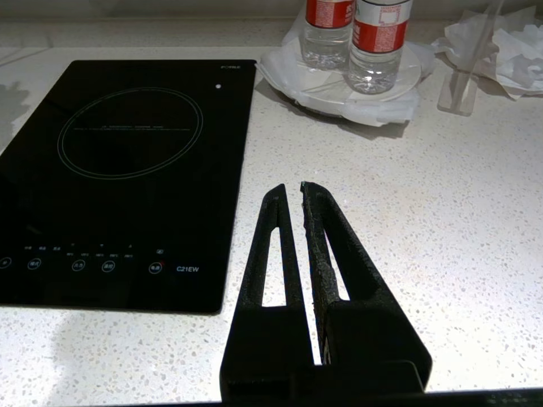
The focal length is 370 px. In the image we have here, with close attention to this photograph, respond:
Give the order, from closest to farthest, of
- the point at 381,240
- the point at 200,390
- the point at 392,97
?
the point at 200,390
the point at 381,240
the point at 392,97

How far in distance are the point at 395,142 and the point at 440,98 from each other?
0.120 m

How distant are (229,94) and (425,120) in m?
0.279

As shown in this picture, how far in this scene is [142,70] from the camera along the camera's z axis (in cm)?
58.4

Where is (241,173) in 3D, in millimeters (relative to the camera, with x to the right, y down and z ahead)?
(-36, -36, 440)

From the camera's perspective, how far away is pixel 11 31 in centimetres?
64.6

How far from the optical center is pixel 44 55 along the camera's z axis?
64.1 cm

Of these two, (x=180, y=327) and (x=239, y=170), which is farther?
(x=239, y=170)

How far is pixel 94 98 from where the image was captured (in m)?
0.542

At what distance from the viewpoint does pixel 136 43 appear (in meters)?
0.632

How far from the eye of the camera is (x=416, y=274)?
13.84 inches

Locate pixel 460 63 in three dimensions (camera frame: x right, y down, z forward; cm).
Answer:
(28.8, -21.3, 55.4)

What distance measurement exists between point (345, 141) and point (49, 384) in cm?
40.1

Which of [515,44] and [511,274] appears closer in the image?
[511,274]

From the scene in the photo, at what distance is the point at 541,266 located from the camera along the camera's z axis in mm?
354

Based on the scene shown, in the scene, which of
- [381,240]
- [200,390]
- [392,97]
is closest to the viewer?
[200,390]

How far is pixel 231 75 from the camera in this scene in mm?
570

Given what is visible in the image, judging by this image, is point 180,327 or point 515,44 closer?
point 180,327

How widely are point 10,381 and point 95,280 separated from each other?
100 millimetres

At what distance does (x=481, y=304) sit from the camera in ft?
1.086

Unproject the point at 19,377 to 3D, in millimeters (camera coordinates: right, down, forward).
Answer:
(-208, 144, 298)

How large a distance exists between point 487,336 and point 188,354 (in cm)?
25.7

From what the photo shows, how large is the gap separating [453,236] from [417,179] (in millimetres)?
82
